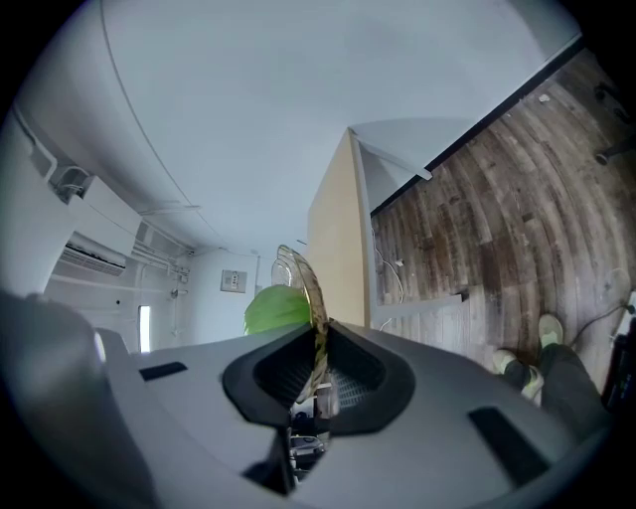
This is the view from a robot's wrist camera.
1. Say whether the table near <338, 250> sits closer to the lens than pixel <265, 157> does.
yes
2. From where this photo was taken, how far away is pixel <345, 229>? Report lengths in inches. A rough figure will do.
27 in
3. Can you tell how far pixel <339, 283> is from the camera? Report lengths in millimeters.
679 mm
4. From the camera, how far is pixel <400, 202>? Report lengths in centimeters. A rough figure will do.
128 cm
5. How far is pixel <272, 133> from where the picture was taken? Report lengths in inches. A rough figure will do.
30 in
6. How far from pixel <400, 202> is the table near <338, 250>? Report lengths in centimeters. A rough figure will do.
98 cm
